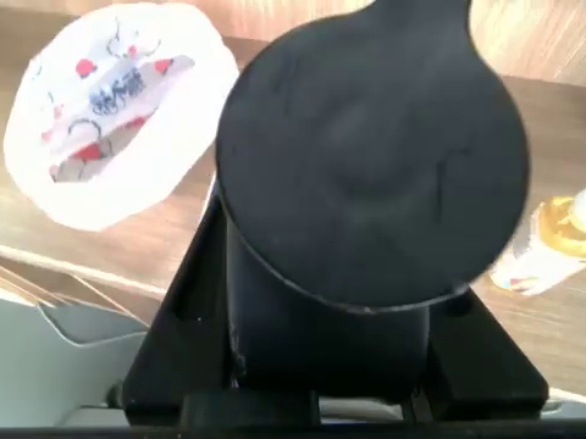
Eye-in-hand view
The distance between the camera and point 573,322 comes out to 50.7 cm.
The distance between the camera and point 55,126 comes out to 51.5 cm.
The distance between the camera and point 158,217 comes out to 55.5 cm.
